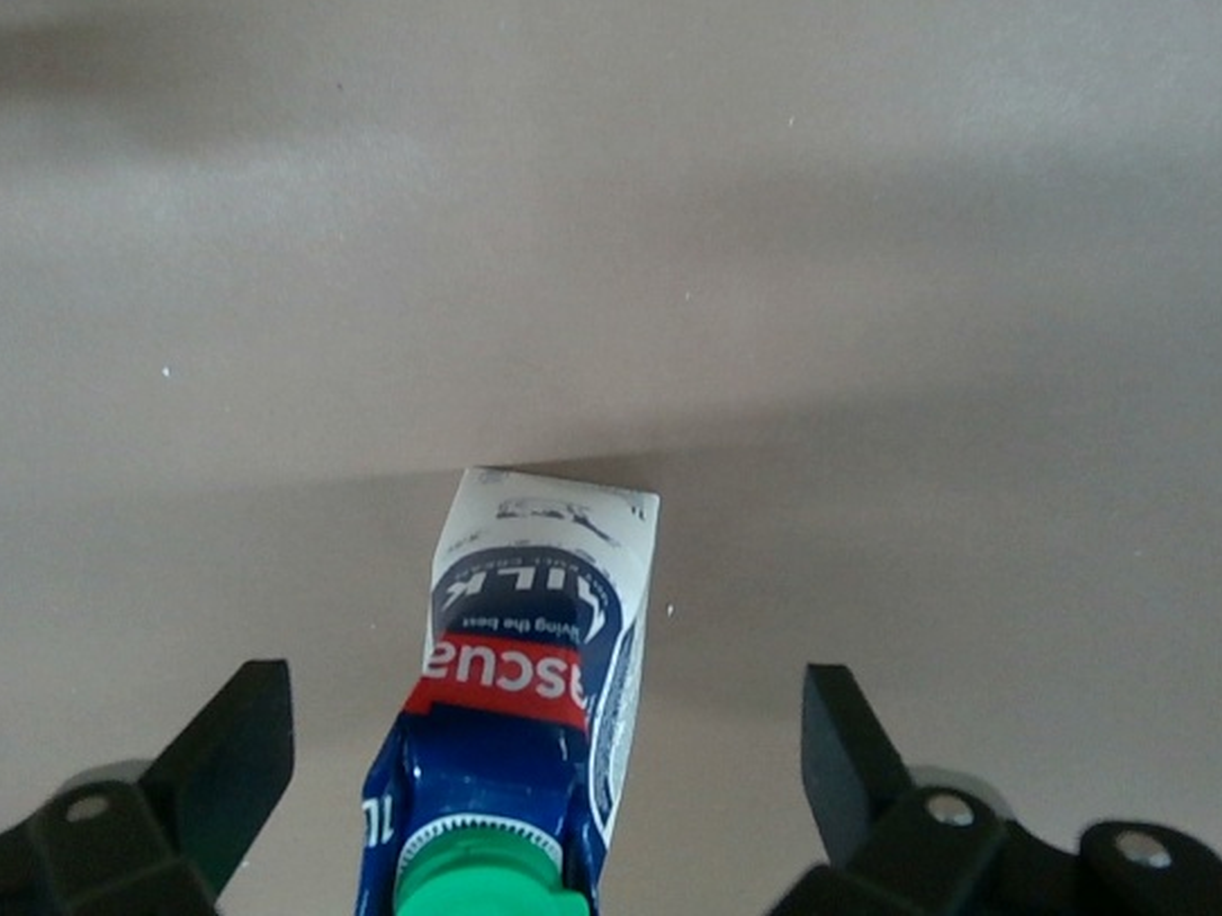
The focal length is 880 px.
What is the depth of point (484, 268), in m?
0.318
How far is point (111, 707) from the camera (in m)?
0.364
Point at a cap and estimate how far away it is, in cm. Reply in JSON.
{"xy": [471, 872], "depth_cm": 15.2}
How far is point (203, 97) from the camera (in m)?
0.304
